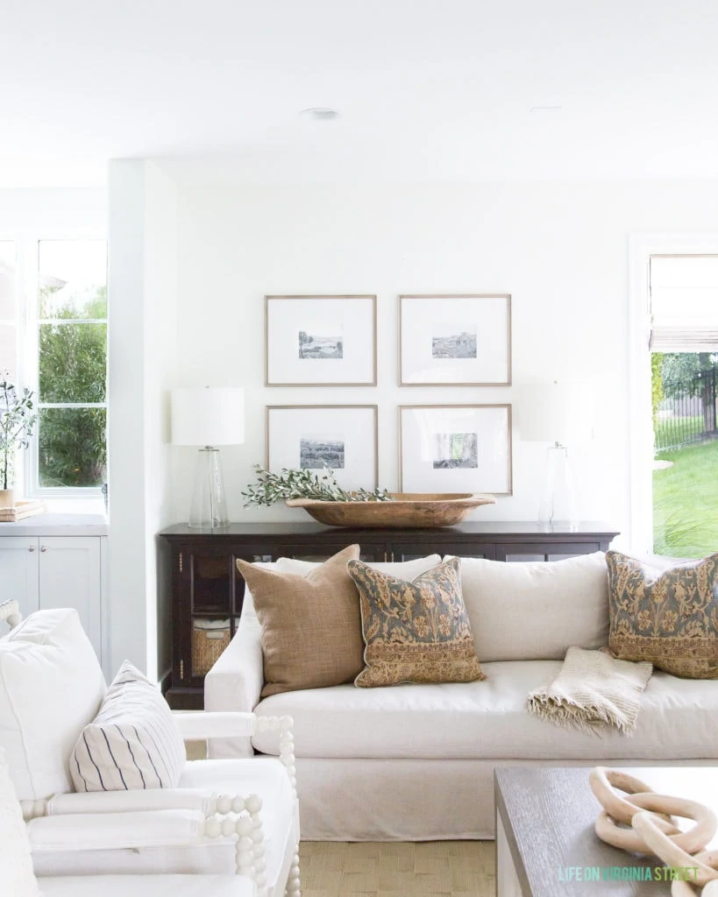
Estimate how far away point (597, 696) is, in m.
2.766
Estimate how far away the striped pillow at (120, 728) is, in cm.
193.8
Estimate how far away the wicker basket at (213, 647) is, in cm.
413.3
